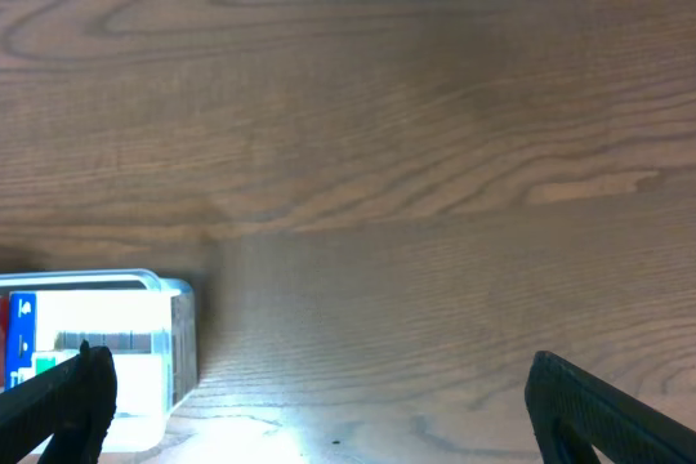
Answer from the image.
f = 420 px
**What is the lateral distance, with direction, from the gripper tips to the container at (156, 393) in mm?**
Left: 132 millimetres

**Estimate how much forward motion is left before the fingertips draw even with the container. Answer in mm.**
176 millimetres

